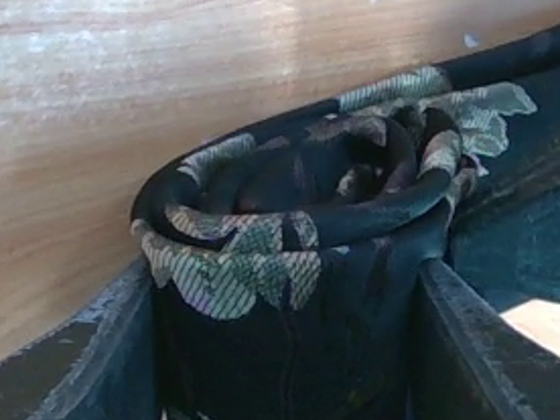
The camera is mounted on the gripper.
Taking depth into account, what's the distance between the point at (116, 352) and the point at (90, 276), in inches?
approx. 2.0in
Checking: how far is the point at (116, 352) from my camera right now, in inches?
approx. 4.1in
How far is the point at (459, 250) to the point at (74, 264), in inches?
approx. 2.6in
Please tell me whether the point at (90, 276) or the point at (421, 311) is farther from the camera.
the point at (90, 276)
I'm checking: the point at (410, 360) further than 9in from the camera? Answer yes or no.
no
